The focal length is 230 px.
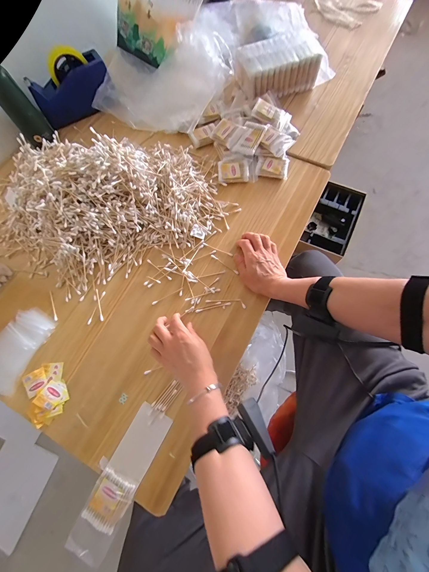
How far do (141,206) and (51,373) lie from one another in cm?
38.3

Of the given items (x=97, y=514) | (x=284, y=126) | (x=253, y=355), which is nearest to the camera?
(x=97, y=514)

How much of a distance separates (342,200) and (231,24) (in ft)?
2.473

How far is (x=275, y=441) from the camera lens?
0.456m

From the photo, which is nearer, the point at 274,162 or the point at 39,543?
the point at 274,162

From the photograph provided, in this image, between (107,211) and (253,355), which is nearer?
(107,211)

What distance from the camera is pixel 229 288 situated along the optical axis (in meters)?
0.480

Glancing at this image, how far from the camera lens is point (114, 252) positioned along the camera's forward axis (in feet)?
1.647

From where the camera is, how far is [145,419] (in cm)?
41.0

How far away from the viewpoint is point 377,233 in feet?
3.291

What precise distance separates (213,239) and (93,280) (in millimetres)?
273

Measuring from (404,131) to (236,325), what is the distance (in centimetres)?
159.1

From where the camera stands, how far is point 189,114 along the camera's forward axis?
593mm

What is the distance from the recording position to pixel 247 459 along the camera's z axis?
27.5cm

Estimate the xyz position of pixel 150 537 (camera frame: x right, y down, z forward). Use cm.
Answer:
(-11.9, 46.8, 42.3)

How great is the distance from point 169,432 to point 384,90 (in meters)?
1.831

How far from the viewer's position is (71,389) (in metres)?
0.427

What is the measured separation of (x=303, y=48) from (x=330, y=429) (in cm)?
88.9

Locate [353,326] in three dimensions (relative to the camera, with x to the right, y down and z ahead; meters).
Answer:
(0.196, 0.057, 0.321)

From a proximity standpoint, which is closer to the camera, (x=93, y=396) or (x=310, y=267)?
(x=93, y=396)

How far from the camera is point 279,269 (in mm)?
460

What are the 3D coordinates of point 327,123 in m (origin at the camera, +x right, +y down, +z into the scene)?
(0.297, -0.429, 0.600)

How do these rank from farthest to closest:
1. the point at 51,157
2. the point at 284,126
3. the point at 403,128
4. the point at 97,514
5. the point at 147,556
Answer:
1. the point at 403,128
2. the point at 284,126
3. the point at 51,157
4. the point at 147,556
5. the point at 97,514
